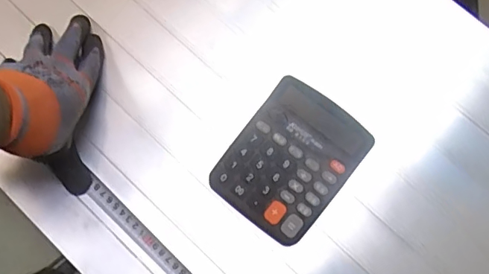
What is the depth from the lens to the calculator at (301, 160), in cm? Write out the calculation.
Edges: (335, 103), (246, 218)
Real span across the line of sight ≈ 15.1 cm
Span in pixels = √((335 - 246)² + (218 - 103)²) = 145 px
Focal length ≈ 480 px
Distance from the camera = focal length × real span / span in pixels = 480 × 15.1 / 145 = 50.0 cm
